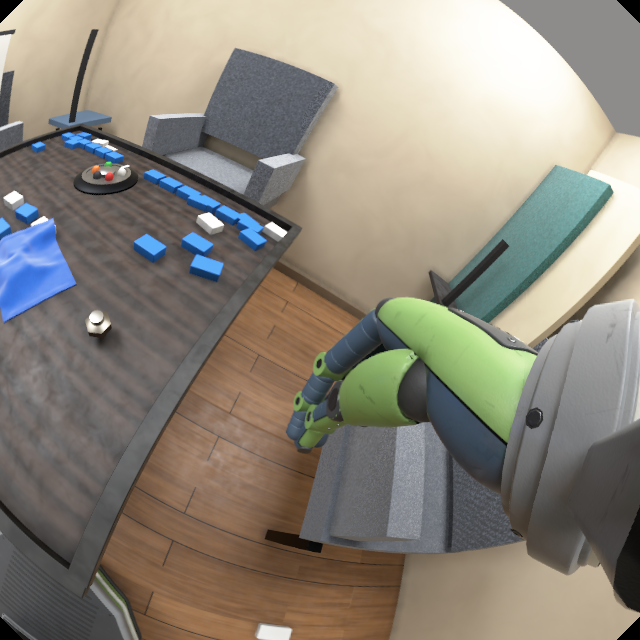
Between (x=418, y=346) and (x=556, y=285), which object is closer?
(x=418, y=346)

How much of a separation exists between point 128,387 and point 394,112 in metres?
1.721

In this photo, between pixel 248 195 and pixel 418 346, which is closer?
pixel 418 346

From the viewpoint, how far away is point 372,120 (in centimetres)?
121.5

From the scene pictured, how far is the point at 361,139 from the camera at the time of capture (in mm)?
1307

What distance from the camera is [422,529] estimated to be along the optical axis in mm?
624

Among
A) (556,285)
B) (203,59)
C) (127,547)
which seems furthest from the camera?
(203,59)

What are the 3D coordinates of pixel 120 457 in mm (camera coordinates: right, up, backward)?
(-310, -214, -286)

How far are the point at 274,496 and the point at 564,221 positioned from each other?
1.955 metres

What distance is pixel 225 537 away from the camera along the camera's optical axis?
0.747 m

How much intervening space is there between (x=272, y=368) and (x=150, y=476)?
33.32 inches

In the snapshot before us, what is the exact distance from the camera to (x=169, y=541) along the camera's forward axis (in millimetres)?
626

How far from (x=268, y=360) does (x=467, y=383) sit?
4.677 feet

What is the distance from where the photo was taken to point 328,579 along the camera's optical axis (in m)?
0.773

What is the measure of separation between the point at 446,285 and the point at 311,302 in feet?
3.250

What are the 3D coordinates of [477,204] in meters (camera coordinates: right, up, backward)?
(1.014, 0.743, -1.370)

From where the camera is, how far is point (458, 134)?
3.716 feet

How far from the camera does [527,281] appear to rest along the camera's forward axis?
1057 millimetres

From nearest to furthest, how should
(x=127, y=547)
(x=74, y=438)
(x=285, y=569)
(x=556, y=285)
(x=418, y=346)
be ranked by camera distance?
(x=418, y=346) < (x=74, y=438) < (x=127, y=547) < (x=285, y=569) < (x=556, y=285)

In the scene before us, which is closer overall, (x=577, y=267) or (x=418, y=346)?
(x=418, y=346)

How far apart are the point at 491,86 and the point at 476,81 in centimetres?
9.9

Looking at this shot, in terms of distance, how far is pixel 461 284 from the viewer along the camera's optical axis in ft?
4.342

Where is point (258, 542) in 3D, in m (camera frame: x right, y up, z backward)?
(-0.254, -0.918, -0.791)
